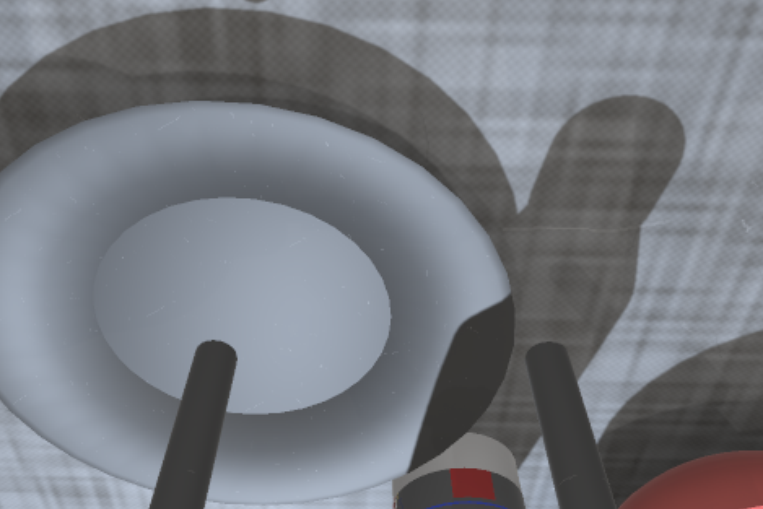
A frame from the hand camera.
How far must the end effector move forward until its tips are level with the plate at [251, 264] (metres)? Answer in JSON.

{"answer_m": 0.056}

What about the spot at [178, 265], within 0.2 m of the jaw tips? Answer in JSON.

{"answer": true}

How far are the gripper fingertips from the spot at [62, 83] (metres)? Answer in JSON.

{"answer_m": 0.105}

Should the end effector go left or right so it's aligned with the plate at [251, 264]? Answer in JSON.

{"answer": "left"}

